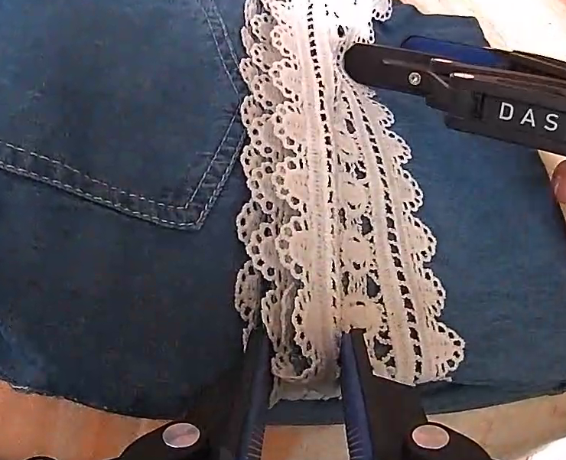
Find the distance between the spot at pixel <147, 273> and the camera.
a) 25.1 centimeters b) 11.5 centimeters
b
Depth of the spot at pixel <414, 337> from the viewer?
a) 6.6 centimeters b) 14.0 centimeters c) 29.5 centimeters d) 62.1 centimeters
b
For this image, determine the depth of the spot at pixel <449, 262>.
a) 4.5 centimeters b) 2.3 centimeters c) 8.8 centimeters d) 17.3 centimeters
d
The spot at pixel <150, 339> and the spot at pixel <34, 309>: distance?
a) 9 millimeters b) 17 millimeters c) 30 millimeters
c
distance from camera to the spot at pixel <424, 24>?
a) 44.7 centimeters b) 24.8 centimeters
b
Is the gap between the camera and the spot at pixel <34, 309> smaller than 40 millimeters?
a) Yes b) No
b
